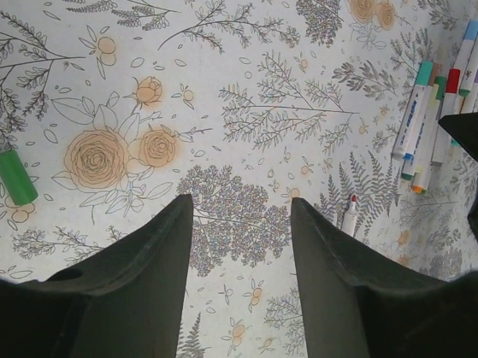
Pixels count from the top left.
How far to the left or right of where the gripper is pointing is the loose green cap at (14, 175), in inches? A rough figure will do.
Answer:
left by 5 in
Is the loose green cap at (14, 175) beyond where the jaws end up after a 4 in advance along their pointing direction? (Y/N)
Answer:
N
